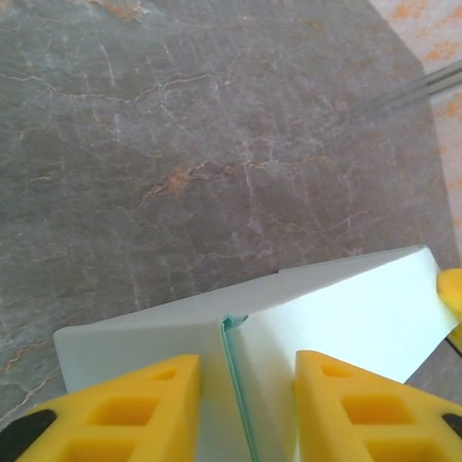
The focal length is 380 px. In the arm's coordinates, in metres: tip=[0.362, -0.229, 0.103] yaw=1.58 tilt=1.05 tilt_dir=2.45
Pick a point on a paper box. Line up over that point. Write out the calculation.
Paper box: at (371, 312)
Spot straight below the gripper: (245, 372)
Offset right in the image ≈ 0.059 m
Offset up in the image ≈ 0.016 m
Image right, in the arm's axes = (cos(yaw), sin(yaw)) = (cos(1.58), sin(1.58)) = (-0.009, 1.000)
Image up, in the arm's axes = (-sin(yaw), cos(yaw)) = (-1.000, -0.009)
Move = offset right × image right + offset up × image up = 0.059 × (-0.009, 1.000) + 0.016 × (-1.000, -0.009) = (-0.017, 0.059) m
New position = tip + move = (0.362, -0.229) + (-0.017, 0.059) = (0.345, -0.170) m
Length of the move = √((-0.017)² + 0.059²) = 0.061 m
Already lined up (within 0.02 m)? 0.061 ≥ 0.02, so no
